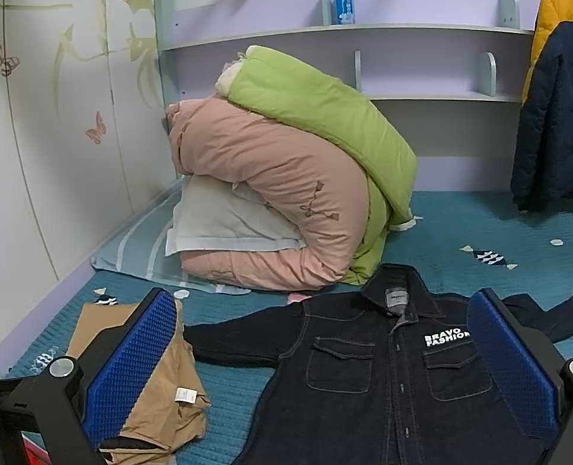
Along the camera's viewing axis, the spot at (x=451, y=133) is 1168 mm out.
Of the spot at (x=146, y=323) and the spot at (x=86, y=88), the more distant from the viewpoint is the spot at (x=86, y=88).
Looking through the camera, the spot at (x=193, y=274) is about 886 mm away.
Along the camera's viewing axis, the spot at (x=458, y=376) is 563 mm out.
